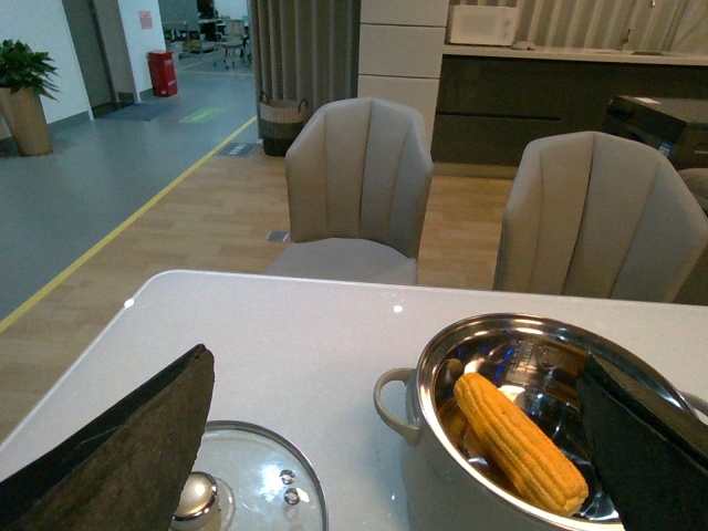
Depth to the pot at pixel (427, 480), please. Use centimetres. 37.3
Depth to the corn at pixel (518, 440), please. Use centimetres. 38.2
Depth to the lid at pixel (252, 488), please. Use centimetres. 44.7
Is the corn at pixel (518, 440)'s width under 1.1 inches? nope
